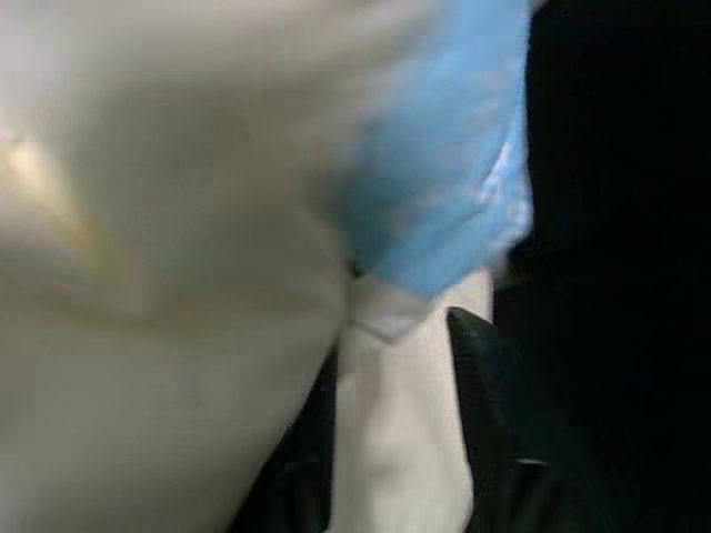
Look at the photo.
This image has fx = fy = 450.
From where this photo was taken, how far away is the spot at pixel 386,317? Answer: 9.6 cm
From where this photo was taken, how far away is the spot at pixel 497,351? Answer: 8.5 cm
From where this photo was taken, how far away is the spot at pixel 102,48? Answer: 8.4 cm
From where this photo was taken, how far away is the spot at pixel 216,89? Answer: 8.7 cm
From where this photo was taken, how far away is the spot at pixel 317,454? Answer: 6.7 cm
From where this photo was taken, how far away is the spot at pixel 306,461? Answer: 6.6 cm
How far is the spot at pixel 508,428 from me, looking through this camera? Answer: 6.9 cm
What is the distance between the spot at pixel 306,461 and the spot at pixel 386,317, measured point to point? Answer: 3.8 cm
